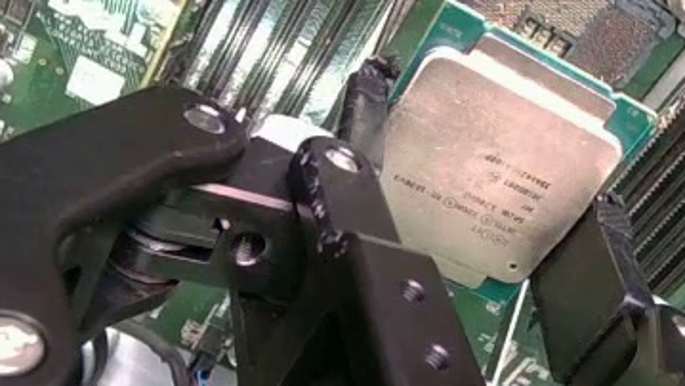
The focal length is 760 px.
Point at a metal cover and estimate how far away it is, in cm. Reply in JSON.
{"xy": [498, 151], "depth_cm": 14.1}
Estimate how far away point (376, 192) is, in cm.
11.1
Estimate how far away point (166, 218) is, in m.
0.10
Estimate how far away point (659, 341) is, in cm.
11.6
